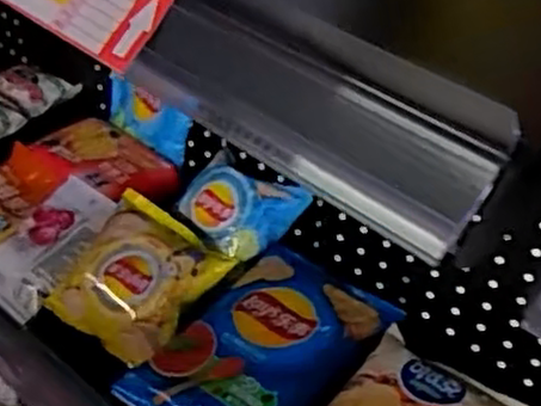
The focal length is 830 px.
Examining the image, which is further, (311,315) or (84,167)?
(84,167)

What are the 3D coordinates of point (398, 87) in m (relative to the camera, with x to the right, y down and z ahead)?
(0.039, -0.035, 0.256)

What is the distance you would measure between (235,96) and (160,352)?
378mm

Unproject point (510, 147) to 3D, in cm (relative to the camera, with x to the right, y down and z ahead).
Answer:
(6.8, -1.6, 23.7)

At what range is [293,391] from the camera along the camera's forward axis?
60.1 cm

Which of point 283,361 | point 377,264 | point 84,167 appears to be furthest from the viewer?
point 84,167

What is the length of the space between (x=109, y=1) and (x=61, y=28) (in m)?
0.025

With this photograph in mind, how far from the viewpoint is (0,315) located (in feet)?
2.352

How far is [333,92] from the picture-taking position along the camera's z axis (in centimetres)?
27.6

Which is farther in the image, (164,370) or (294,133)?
(164,370)

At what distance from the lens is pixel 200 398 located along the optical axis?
1.980 feet

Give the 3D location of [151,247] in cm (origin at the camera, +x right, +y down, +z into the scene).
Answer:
(-9.8, 3.7, 68.1)

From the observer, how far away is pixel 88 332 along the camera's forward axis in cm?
68.3

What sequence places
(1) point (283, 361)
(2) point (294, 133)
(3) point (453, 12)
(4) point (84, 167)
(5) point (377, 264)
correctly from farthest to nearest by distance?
(4) point (84, 167) → (5) point (377, 264) → (1) point (283, 361) → (3) point (453, 12) → (2) point (294, 133)

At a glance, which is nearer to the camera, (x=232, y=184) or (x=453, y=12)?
(x=453, y=12)

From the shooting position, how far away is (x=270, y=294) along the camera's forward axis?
0.665 meters

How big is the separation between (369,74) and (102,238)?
48.3cm

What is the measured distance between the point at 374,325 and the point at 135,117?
1.094ft

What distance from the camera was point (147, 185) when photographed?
0.775 metres

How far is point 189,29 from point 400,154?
0.100m

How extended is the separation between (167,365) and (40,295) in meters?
0.148

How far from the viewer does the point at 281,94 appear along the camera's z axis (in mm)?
288

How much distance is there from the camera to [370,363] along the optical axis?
613 mm
